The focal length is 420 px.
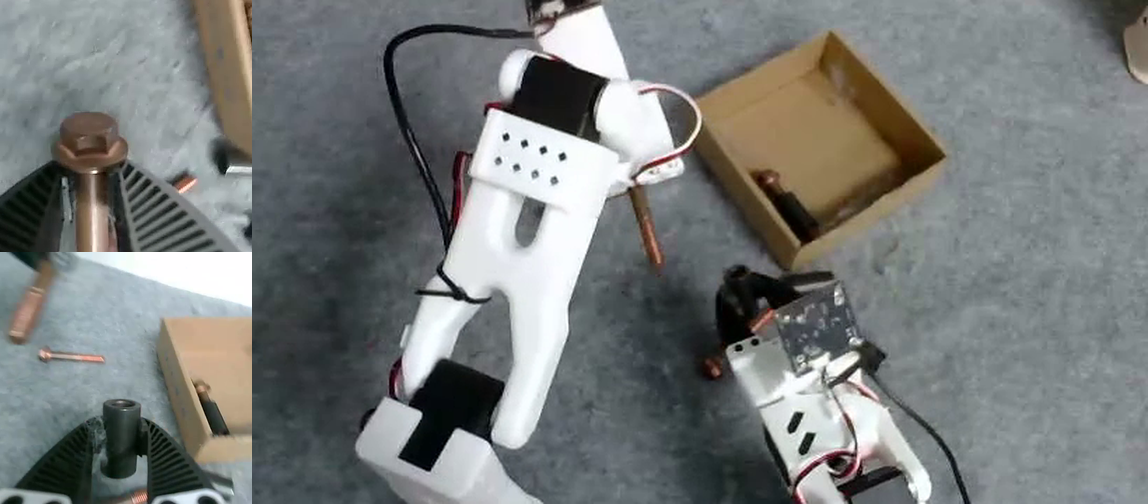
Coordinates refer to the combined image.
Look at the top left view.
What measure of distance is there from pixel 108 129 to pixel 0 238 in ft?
0.13

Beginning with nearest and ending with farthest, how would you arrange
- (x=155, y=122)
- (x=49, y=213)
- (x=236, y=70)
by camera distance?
(x=49, y=213), (x=236, y=70), (x=155, y=122)

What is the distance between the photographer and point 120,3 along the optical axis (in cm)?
24.9

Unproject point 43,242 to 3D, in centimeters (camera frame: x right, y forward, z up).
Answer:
(-1.9, 9.6, -2.6)

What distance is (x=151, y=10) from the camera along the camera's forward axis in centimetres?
25.4

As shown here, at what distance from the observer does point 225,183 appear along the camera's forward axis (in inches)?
11.46

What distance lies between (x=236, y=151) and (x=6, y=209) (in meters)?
0.21

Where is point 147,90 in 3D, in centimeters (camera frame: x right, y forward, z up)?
(1.4, 26.5, 2.3)

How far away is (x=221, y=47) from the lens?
24.6cm

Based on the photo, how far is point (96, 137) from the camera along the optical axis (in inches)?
4.43

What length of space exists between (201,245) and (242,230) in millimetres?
226

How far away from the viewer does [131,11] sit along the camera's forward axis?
0.25 meters

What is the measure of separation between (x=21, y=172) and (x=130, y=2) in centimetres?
12.3

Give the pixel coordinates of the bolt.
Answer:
(89,144)

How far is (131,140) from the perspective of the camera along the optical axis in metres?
0.27

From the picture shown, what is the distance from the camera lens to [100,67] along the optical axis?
254mm

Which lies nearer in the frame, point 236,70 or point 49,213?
point 49,213

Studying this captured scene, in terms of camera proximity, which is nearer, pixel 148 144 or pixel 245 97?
pixel 245 97
